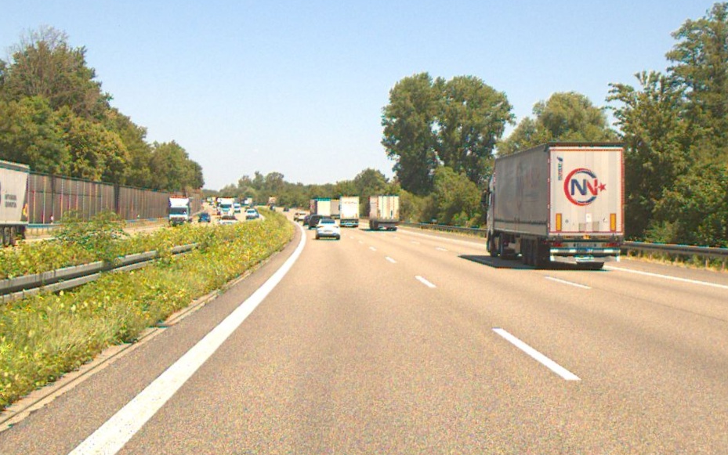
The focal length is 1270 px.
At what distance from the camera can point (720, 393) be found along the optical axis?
11580 millimetres

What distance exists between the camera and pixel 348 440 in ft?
29.4

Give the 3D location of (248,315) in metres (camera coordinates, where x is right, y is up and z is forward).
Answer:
(-1.88, -1.37, 20.48)

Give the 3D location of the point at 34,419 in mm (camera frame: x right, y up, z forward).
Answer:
(-2595, -1443, 9997)

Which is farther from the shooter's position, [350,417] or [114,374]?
[114,374]

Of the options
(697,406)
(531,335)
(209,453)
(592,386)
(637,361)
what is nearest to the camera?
(209,453)

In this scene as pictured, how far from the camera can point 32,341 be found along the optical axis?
13.0m

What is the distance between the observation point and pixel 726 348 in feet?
51.5

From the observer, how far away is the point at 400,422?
32.6 feet

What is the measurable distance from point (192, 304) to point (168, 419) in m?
13.4

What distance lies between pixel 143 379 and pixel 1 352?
1377mm

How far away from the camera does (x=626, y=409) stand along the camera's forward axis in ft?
34.9

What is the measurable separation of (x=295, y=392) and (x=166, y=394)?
1.16m

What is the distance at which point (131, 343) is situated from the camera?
53.3 feet

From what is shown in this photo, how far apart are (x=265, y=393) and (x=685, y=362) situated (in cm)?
525

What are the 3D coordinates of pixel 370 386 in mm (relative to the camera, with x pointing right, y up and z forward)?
(59, -1447, 12082)

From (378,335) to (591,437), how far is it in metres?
8.34

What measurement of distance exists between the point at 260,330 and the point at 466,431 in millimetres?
8792

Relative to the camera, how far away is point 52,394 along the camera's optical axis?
1162cm

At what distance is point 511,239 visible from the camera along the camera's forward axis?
51415 millimetres

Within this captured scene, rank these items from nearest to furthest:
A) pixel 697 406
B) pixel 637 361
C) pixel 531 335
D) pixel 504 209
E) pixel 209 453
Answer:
pixel 209 453, pixel 697 406, pixel 637 361, pixel 531 335, pixel 504 209

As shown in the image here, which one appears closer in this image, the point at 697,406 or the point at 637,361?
the point at 697,406

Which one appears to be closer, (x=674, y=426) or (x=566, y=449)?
(x=566, y=449)
